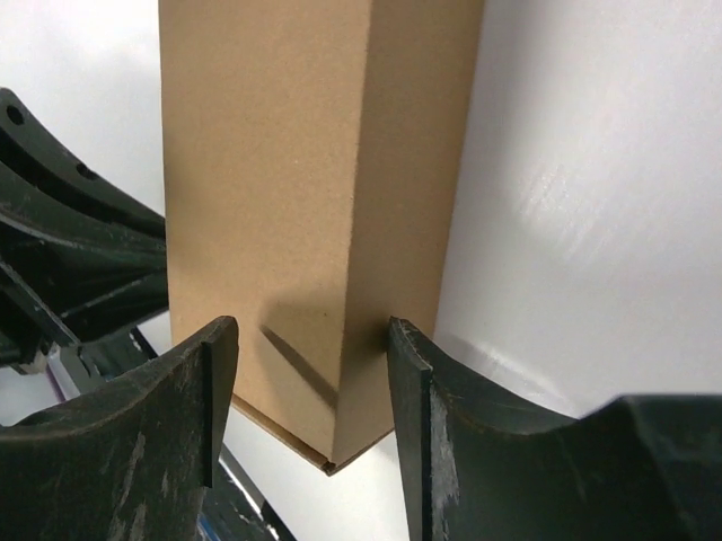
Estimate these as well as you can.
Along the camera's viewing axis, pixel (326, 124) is 4.8 in out.
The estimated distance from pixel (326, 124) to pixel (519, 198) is 2.5 in.
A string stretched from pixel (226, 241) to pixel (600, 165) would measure 4.4 in.
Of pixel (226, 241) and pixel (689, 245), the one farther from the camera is pixel (226, 241).
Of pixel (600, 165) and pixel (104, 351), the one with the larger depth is pixel (104, 351).
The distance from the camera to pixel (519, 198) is 5.8 in.
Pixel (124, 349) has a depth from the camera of 13.8 in.
